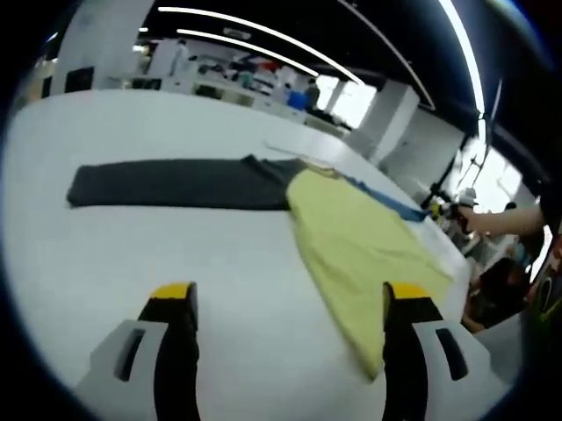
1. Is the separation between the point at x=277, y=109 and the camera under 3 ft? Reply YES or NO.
NO
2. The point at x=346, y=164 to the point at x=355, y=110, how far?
About 16.7 ft.
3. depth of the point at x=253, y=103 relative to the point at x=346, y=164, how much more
Just about 4.5 ft.
